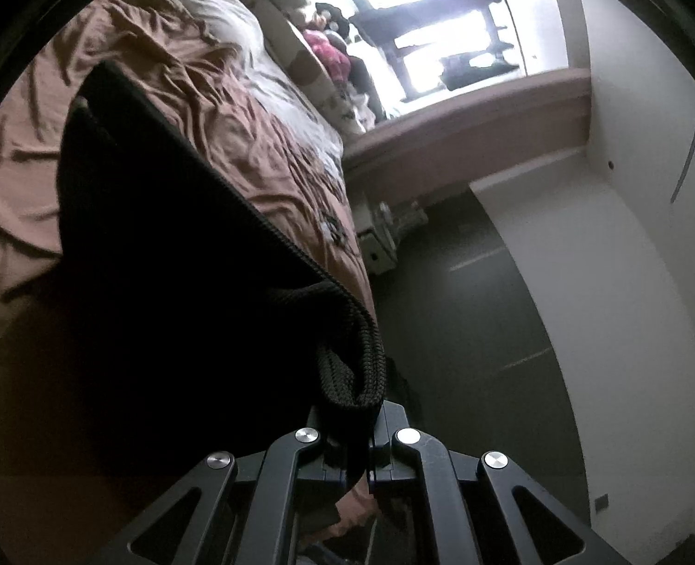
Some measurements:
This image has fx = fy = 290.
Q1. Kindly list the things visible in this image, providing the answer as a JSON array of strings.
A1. ["gripper", "dark fabric", "bed", "brownish bedding", "window", "windowsill", "dark floor", "pale wall"]

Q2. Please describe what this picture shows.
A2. A gripper holds a dark piece of fabric over a bed with rumpled brownish bedding, in a room with a bright window, a dark floor and pale walls.

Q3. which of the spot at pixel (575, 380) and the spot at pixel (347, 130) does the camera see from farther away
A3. The spot at pixel (347, 130)

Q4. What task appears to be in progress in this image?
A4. Lifting or folding dark fabric

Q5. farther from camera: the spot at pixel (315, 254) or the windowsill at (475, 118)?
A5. The windowsill at (475, 118)

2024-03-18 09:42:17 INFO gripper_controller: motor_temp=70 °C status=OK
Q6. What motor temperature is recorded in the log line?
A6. 70 °C

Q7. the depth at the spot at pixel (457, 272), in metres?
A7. 1.71 meters

